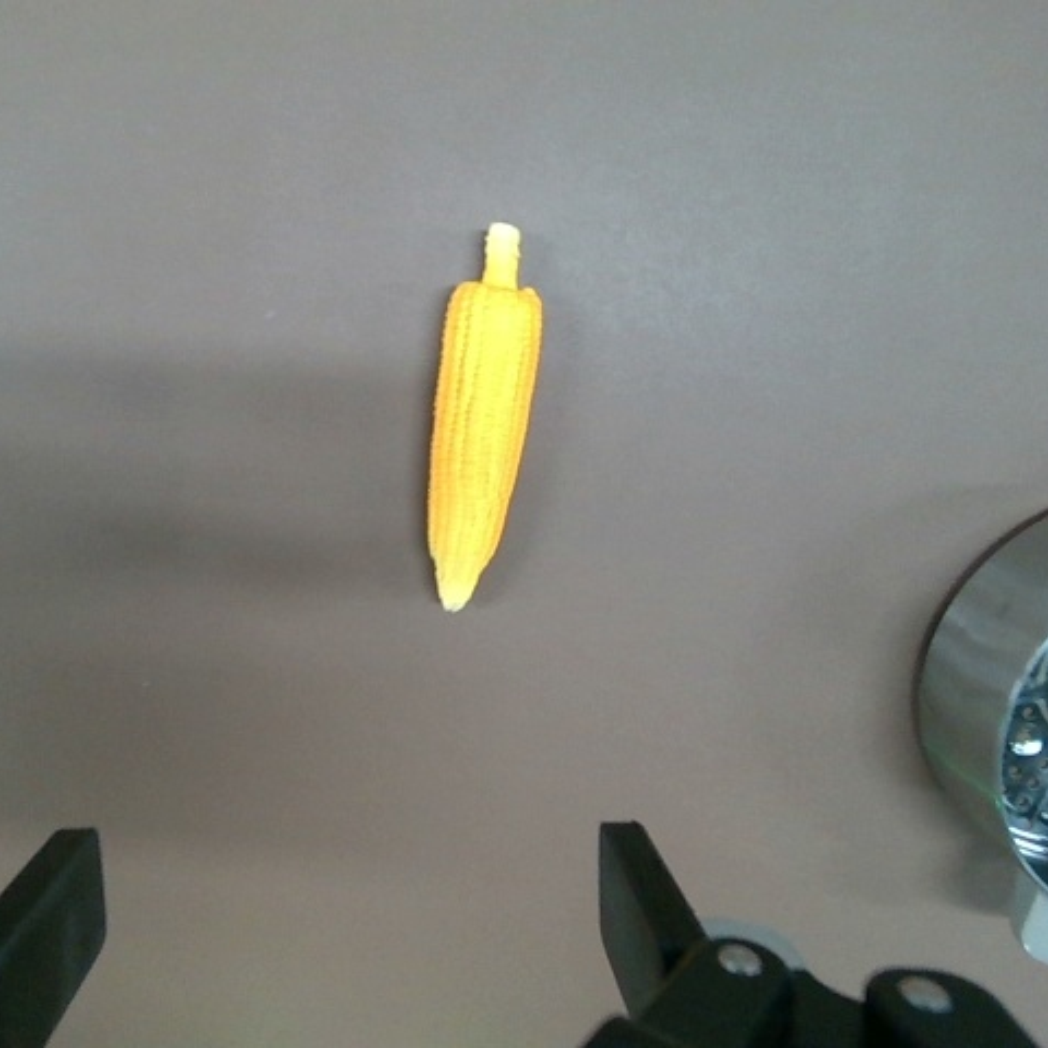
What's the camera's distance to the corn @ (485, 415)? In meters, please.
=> 0.436
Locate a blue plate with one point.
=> not in view
